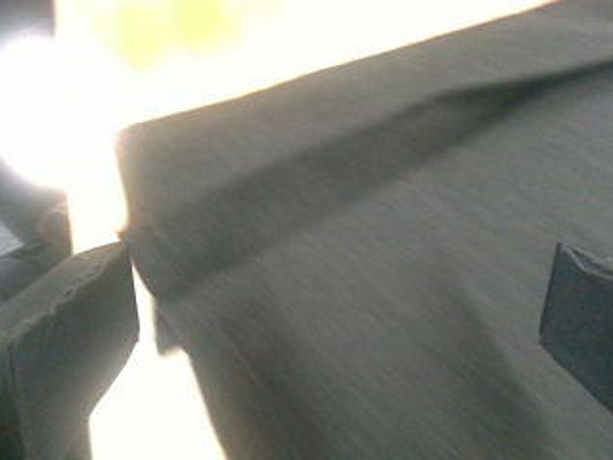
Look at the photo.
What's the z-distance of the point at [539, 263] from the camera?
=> approximately 13.7 cm
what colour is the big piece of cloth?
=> the cloth is dark grey.
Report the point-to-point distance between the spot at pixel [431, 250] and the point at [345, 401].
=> approximately 5.7 cm
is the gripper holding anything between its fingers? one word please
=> unclear
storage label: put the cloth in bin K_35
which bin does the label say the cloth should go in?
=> it should go in bin K_35.
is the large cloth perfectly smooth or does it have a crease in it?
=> it has a crease running across it.
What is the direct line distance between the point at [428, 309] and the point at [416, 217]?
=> approximately 3.3 cm
